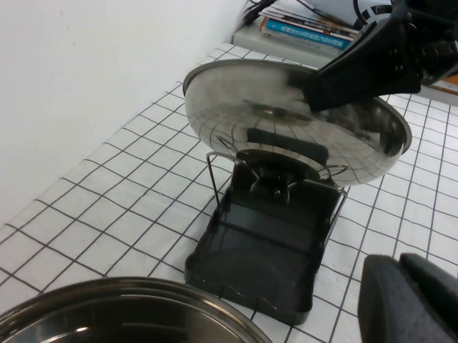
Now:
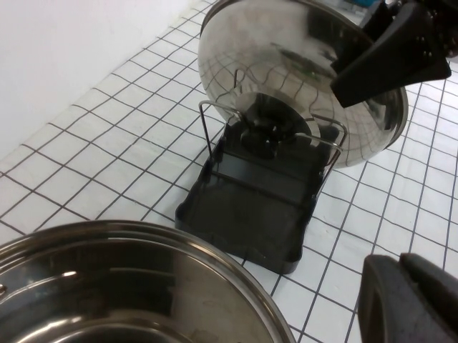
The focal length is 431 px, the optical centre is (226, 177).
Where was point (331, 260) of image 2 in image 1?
[342, 309]
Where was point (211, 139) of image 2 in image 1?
[218, 189]
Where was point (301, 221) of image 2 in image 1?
[310, 270]
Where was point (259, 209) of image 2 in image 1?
[268, 258]
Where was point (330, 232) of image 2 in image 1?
[340, 280]
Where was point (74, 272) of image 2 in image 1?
[88, 328]
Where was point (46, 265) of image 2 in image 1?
[60, 322]
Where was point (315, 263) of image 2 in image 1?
[326, 313]
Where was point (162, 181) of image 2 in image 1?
[172, 231]
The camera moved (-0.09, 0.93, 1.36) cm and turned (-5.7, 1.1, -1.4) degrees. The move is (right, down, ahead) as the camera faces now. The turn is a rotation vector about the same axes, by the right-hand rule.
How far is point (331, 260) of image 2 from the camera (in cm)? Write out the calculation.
In image 1: (342, 309)
Lens distortion: small
Without the rotation = (342, 309) rotated by (5.7, -1.1, 1.4) degrees = (328, 265)
Shift in y = 265 - 260 = 5 px, too small to triangulate
Depth by eye ≈ 49.5 cm
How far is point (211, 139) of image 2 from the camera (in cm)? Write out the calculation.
In image 1: (218, 189)
Lens distortion: small
Without the rotation = (218, 189) rotated by (5.7, -1.1, 1.4) degrees = (210, 146)
Shift in y = 146 - 139 = 7 px, too small to triangulate
Depth by eye ≈ 64.8 cm
